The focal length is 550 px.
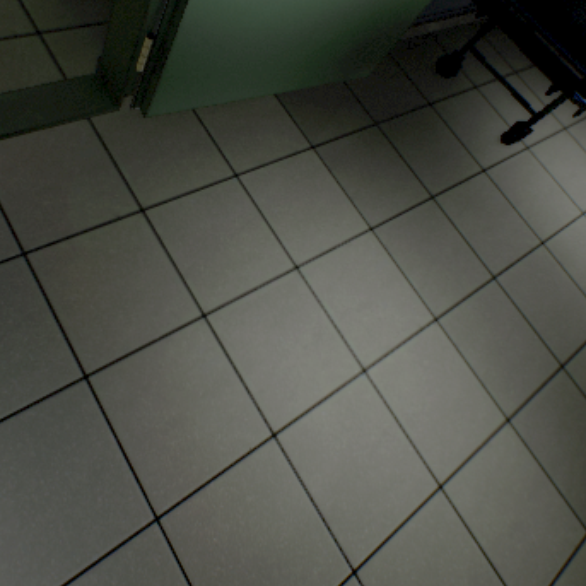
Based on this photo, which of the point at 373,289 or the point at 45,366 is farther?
the point at 373,289

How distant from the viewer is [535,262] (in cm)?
314

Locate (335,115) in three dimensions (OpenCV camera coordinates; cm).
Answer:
(22, -96, 290)

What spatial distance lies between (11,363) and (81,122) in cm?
106

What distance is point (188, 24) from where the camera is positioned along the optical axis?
187cm

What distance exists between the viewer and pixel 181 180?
229 centimetres

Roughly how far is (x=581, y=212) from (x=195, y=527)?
9.53 feet

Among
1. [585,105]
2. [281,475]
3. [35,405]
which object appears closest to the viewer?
[35,405]

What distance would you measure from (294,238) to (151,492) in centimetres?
119

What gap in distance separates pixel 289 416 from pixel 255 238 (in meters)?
0.74

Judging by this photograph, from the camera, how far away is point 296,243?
245 cm

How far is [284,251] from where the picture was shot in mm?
2407

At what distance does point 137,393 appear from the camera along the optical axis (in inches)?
74.4

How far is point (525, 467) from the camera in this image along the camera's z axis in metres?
2.56

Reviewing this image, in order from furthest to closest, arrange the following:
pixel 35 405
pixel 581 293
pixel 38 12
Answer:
pixel 581 293
pixel 38 12
pixel 35 405

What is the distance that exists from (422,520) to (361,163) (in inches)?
63.7

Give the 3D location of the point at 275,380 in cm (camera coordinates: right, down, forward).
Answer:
(-8, 32, 216)

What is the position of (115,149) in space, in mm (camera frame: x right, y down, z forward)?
(-763, -614, 2193)

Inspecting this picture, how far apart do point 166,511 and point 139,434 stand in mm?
248

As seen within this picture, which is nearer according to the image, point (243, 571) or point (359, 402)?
point (243, 571)

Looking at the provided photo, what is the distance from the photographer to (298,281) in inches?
93.8

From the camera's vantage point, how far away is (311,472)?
2098 mm

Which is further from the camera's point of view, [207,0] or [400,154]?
[400,154]
